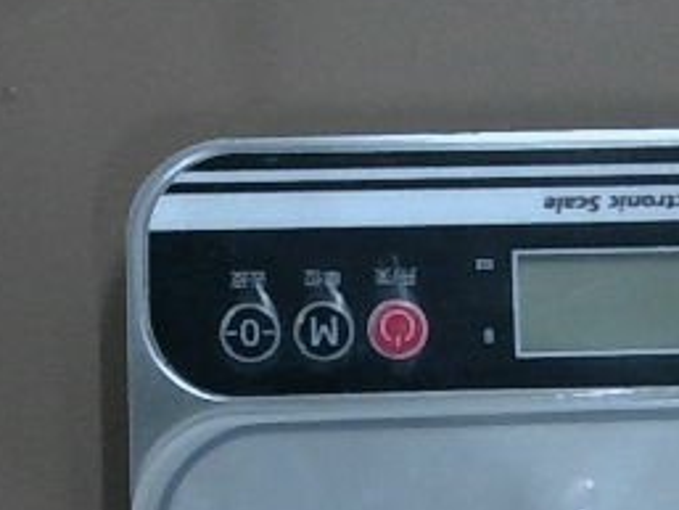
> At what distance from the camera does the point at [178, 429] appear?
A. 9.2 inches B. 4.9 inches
A.
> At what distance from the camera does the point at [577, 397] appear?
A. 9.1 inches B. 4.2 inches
A.
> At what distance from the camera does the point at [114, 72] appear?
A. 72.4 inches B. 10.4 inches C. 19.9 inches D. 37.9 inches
B.
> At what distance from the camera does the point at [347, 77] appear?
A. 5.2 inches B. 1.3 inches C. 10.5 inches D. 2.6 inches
C.
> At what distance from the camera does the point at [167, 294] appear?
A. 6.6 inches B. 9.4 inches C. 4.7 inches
B.
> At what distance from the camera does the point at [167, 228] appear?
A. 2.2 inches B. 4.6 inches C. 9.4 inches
C.
